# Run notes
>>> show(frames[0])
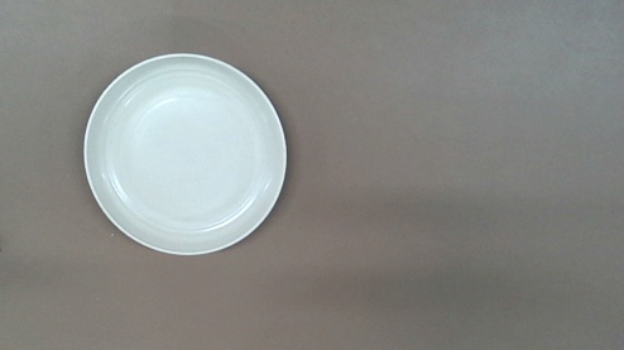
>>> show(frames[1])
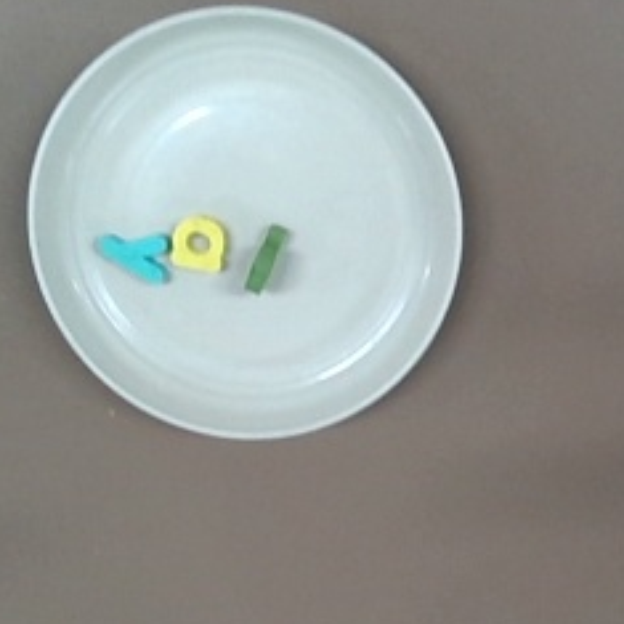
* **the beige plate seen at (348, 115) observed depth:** 18.8 inches
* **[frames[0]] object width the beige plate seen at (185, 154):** 7.9 inches
